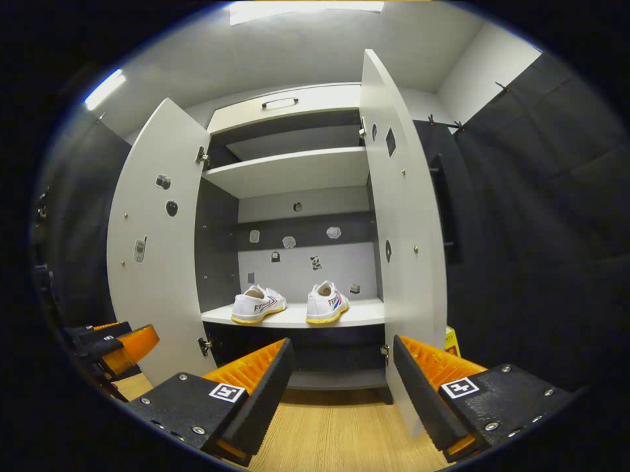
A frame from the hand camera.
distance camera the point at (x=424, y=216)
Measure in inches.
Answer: Around 7.0 inches
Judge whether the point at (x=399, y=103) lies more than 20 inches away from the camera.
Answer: Nope
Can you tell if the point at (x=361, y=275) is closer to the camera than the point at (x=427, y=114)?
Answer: Yep
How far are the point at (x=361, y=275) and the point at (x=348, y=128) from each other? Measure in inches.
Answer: Around 22.5 inches
